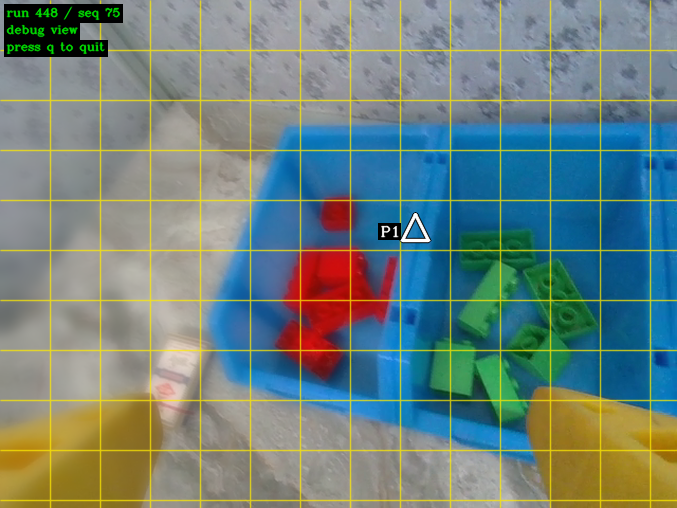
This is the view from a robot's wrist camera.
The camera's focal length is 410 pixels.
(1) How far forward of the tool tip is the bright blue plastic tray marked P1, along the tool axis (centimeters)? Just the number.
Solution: 22.0
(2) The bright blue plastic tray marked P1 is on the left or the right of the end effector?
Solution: right
